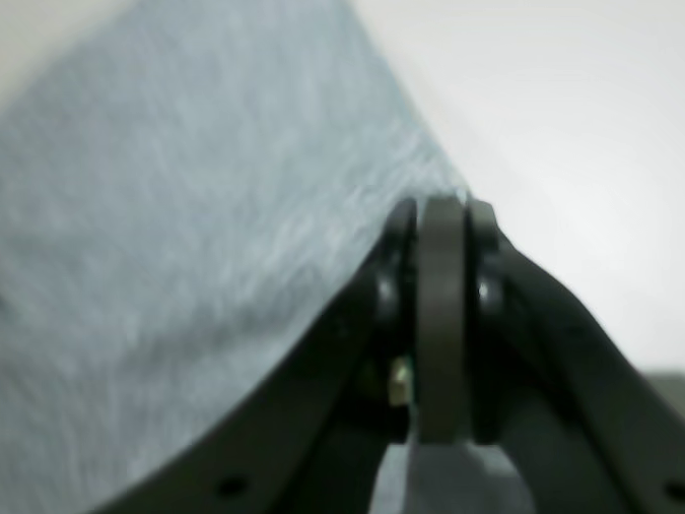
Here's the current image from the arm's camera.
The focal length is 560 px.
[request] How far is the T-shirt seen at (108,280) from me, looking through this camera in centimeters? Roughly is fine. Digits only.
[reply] 19
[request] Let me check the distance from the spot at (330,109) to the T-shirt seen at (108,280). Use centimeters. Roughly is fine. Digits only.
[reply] 9
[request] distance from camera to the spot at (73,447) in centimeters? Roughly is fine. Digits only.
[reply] 19
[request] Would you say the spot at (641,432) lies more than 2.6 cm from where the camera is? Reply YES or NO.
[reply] YES
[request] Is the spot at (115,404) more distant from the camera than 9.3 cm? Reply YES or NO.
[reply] YES
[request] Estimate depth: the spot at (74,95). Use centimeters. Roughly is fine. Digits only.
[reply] 20
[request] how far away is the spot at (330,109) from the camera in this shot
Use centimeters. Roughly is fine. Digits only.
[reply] 17
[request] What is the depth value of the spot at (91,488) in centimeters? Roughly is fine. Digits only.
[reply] 18
